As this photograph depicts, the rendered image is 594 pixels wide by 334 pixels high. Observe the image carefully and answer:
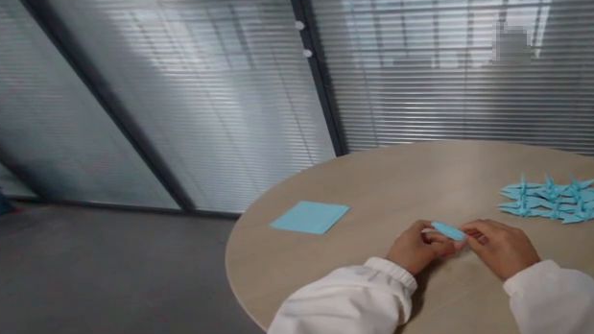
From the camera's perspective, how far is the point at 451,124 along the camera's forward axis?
3.599ft

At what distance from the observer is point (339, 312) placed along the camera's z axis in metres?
0.290

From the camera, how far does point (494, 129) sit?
104.5 centimetres

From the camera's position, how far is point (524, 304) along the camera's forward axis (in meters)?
0.236

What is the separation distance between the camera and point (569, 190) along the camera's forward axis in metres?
0.456

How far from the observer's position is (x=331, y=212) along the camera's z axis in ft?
1.960

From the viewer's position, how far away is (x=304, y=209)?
628 millimetres

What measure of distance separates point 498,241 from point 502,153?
1.603 feet

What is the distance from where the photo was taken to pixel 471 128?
1064mm

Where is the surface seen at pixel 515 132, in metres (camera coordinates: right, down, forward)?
(0.813, -0.207, 1.025)

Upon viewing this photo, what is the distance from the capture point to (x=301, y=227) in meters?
0.576

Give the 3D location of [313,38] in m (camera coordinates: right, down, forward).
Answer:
(0.067, -0.587, 1.205)

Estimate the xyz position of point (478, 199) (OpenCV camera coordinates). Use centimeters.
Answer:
(32.2, 7.7, 50.9)
